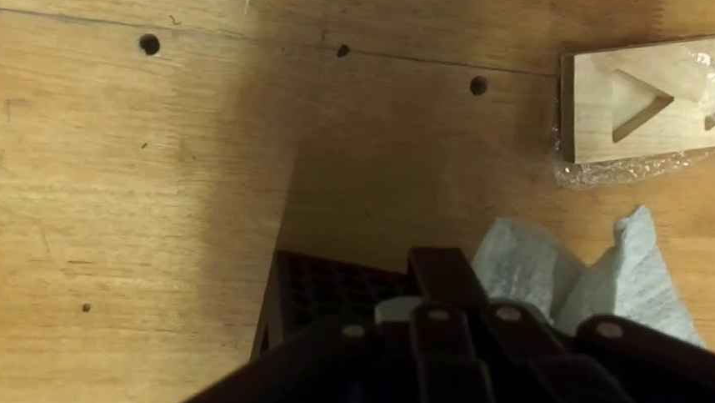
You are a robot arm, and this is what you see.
If I drew a straight line from the spot at [672, 127] to the spot at [527, 57], how long would it be? Report lengths in millimeters.

79 mm

How far would I have to move to get from the spot at [480, 212] to the spot at [682, 66] in a straight line? Report lengths in millimeters.

117 mm

Depth reading at the spot at [480, 212]? Report lengths in millimeters.

322 mm

How far away does the spot at [520, 20] sit from the point where this was shot? Report lengths in millimeters.

302 mm

How far is the spot at [682, 66] from me, looking through this camera? Report lengths in millimeters.

301 mm

Guess how far the spot at [268, 38] is from the lens. Report lengths in millimeters.

285 mm

